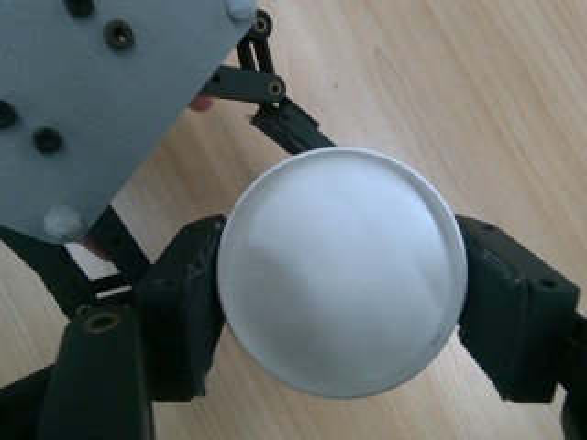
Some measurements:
Q1. depth from camera for the topmost cup at [343, 270]
A1. Close to 8.5 cm.

Q2. Which one is closer up, point [430, 224] or point [131, 270]?
A2. Going with point [430, 224].

Q3. Verify: point [160, 121] has smaller depth from the camera than point [336, 76]. Answer yes or no.
A3. yes

